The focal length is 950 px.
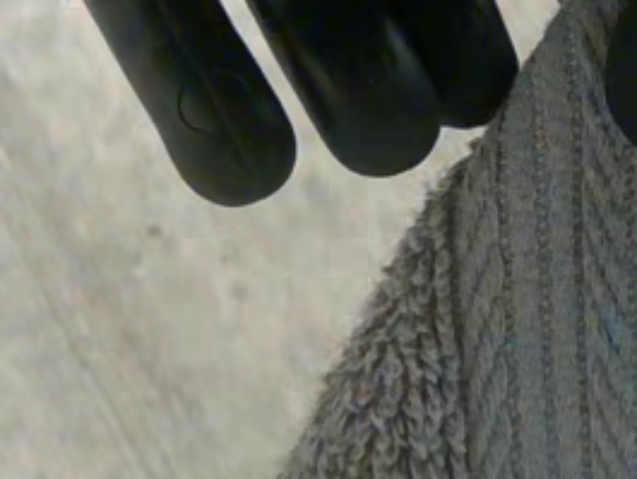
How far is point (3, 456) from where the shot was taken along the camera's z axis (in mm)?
678

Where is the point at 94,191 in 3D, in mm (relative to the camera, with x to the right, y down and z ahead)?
(-160, -37, 729)

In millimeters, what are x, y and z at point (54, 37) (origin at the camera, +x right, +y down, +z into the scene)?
(-195, -153, 743)

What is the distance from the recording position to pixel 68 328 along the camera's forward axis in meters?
0.705

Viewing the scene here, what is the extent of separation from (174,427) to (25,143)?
231 millimetres

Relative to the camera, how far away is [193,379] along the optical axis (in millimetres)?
722

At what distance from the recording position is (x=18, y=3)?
0.741 m

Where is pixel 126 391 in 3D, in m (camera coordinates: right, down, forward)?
(-0.132, 0.106, 0.708)

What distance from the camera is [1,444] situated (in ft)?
2.226

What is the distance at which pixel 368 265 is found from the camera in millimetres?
781

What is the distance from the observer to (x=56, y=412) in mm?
692

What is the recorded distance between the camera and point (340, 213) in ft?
2.567

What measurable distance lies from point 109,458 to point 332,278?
0.682ft

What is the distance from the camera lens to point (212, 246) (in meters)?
0.746
